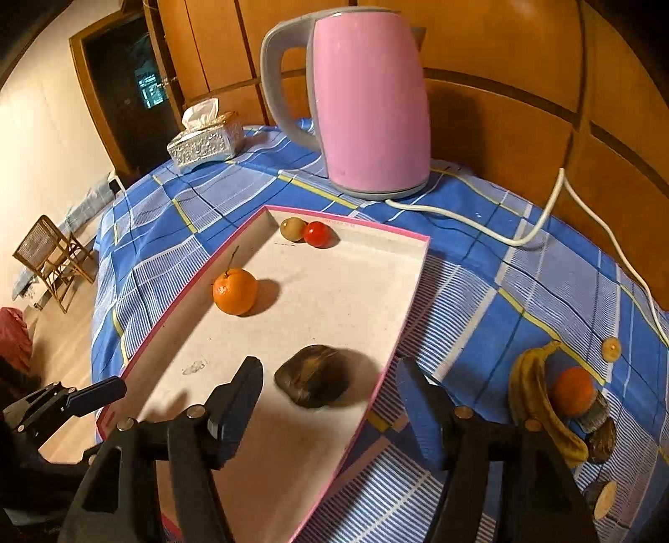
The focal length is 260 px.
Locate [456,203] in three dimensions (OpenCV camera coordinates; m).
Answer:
(0.157, -0.109, 0.277)

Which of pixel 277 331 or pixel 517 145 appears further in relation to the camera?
pixel 517 145

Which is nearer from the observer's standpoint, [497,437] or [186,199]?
[497,437]

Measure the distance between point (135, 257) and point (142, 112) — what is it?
349.3cm

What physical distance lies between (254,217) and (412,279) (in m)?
0.179

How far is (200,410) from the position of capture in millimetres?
72

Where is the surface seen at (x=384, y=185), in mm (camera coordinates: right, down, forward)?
(64, -125, 278)

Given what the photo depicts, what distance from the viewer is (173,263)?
0.963ft

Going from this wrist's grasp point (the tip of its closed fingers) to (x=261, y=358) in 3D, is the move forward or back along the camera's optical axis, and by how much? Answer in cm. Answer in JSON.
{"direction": "forward", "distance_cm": 6.2}

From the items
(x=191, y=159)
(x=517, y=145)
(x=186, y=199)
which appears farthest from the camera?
(x=191, y=159)

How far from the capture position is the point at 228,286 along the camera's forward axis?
7.89 inches

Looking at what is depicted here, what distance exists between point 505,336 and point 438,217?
0.152 metres

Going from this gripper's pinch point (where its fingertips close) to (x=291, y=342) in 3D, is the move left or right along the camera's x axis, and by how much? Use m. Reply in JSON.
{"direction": "left", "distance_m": 0.030}

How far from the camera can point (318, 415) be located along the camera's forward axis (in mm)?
159

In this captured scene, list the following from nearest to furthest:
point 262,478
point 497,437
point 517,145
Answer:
point 497,437 < point 262,478 < point 517,145

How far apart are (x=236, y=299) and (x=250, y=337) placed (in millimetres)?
33

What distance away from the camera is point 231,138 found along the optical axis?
0.473m

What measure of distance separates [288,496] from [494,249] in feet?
0.936

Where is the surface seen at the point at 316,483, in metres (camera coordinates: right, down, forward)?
(-0.008, 0.122, 0.129)

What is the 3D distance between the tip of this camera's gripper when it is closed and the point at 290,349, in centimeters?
7.2

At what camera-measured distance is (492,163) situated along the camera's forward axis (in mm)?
306

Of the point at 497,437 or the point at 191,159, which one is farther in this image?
the point at 191,159

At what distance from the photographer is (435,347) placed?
17.5cm

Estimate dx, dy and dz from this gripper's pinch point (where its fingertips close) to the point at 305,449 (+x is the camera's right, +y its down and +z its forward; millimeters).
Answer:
(-17, 67, 16)

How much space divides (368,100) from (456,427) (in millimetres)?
275

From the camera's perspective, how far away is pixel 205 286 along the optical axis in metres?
0.231

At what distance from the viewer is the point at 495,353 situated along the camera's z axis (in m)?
0.168
